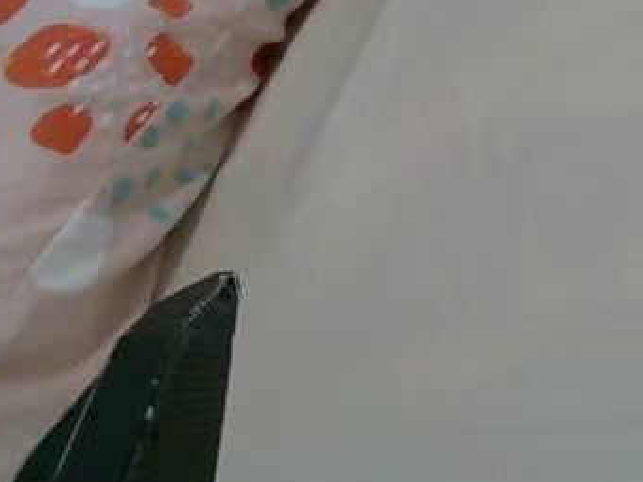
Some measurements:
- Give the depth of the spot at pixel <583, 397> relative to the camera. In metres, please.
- 0.226 metres.
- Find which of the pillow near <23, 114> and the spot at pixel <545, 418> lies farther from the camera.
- The pillow near <23, 114>.
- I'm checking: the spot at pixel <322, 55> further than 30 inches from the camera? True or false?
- False.
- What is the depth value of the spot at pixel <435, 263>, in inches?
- 11.8 inches.
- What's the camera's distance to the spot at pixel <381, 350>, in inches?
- 11.1 inches.
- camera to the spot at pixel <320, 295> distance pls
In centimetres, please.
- 32.1 centimetres.
